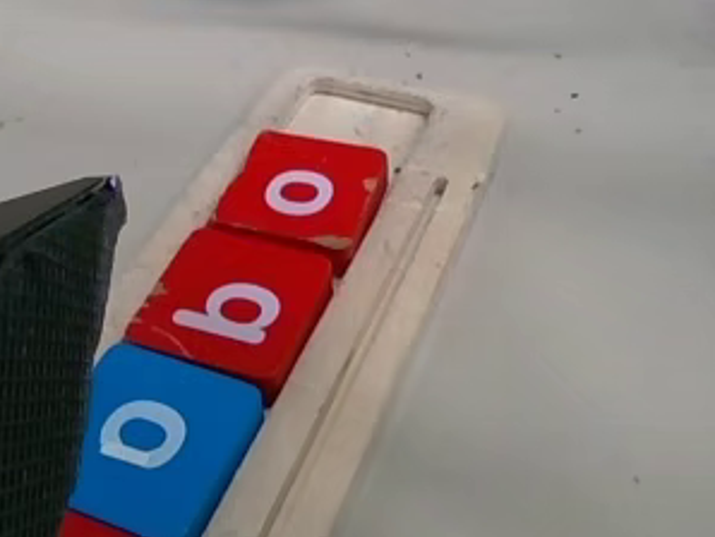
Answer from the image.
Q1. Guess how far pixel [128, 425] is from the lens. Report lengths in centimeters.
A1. 15.0cm

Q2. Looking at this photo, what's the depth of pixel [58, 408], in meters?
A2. 0.084m

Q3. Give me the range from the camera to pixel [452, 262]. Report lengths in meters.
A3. 0.187m

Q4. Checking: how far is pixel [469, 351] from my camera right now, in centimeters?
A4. 17.1cm

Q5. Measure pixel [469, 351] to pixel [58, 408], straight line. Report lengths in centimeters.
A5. 9.9cm

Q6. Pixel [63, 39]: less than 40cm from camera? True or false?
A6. true

